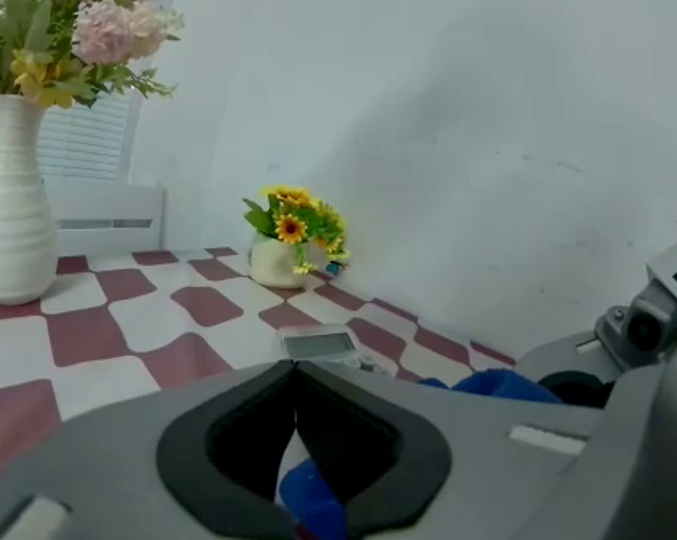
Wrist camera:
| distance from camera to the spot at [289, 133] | 0.517 m |
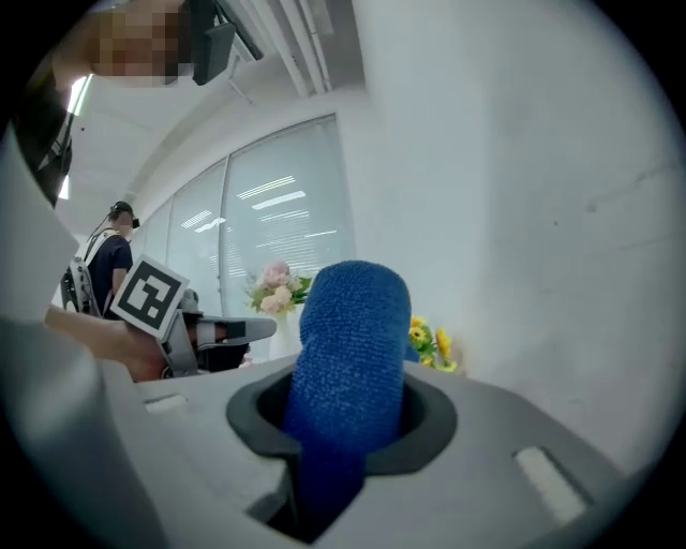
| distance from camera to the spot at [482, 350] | 0.231 m |
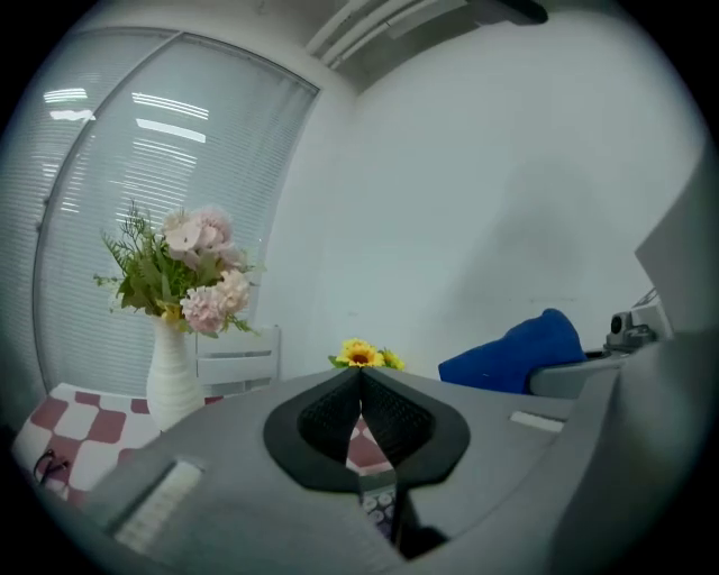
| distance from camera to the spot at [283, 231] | 0.710 m |
